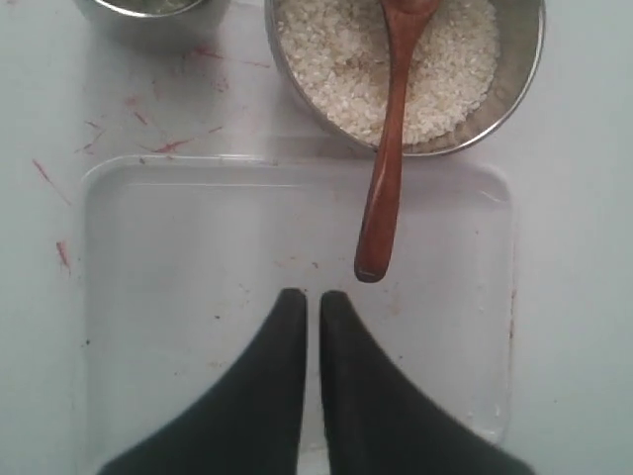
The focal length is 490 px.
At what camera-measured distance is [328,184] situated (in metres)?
0.287

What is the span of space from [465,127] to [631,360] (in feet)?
0.724

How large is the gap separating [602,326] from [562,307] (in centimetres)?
3.5

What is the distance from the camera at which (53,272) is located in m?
0.255

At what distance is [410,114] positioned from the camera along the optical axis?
0.251 metres

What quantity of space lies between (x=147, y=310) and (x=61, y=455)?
8.6 centimetres

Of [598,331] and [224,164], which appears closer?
[224,164]

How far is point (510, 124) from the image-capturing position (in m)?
0.313

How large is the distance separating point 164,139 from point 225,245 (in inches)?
2.63

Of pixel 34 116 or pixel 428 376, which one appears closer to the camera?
pixel 34 116

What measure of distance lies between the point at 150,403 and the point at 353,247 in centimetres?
14.1

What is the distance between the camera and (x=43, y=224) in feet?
0.832

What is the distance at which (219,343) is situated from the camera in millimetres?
275

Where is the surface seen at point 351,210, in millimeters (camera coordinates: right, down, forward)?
(22, -3, 291)

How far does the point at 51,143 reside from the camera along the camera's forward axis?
0.833 ft

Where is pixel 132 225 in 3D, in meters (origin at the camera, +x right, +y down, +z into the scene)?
(-0.098, 0.006, 0.263)

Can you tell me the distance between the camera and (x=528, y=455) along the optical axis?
1.056ft

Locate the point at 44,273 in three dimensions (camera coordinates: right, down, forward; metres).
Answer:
(-0.140, 0.030, 0.254)

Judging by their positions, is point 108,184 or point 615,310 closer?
point 108,184

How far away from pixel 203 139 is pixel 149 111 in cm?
3.1

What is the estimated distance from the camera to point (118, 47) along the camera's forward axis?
0.260 m
